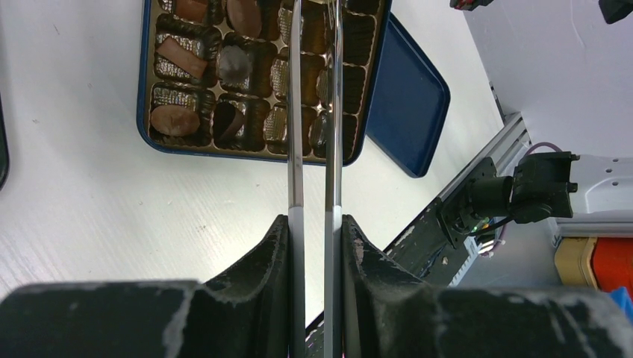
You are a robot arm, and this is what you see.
Estimate how far the spot at (206, 80) lies from the spot at (454, 35) in the physical scene. approx. 50.6 centimeters
At what distance from the camera does the spot at (298, 260) appear? approx. 10.2 centimeters
Estimate depth: the spot at (137, 26). approx. 26.7 centimeters
Need the farther of the spot at (599, 224) and the spot at (25, 47) from the camera. the spot at (599, 224)
What's the camera's distance to the spot at (454, 35)? approx. 57.9 centimeters
